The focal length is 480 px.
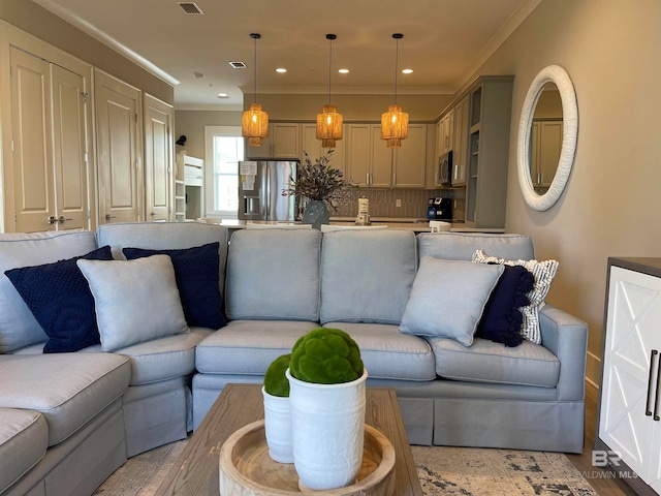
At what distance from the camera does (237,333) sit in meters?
2.33

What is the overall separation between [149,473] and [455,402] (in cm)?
135

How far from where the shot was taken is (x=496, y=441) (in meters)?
2.21

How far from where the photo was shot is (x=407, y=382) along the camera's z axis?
2.20 metres

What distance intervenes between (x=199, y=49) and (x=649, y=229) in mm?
4791

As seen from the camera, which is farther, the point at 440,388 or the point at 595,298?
the point at 595,298

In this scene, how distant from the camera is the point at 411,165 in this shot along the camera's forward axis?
23.8 feet

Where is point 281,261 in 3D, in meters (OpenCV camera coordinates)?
(-0.28, 0.08, 2.77)

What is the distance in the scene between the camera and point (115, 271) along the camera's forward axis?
2.20 meters

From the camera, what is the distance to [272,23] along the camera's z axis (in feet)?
15.2

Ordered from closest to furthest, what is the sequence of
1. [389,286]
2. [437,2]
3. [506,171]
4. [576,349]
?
[576,349] → [389,286] → [437,2] → [506,171]

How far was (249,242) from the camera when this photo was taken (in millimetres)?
2809

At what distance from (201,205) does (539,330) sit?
7630mm

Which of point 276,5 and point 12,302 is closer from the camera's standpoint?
point 12,302

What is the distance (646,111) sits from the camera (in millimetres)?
2559

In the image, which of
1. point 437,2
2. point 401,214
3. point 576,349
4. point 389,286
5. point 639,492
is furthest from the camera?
point 401,214

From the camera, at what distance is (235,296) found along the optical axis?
2.75 m

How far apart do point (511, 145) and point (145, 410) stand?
13.1ft

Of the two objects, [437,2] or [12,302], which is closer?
[12,302]

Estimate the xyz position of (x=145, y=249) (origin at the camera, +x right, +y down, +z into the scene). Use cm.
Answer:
(-100, 1, 259)

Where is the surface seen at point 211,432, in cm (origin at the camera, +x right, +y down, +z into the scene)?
(-35, 54, 142)

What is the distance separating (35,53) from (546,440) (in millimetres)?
4558

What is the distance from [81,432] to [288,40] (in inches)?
176
